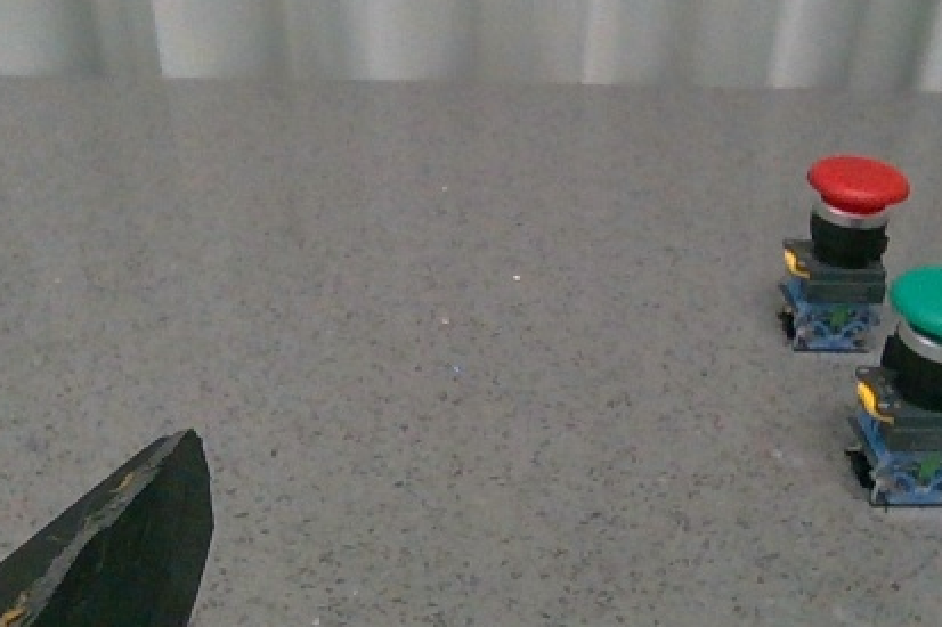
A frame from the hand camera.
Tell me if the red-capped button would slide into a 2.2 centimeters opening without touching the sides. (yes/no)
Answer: No.
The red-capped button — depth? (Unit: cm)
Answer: The red-capped button sits about 34.8 centimeters away.
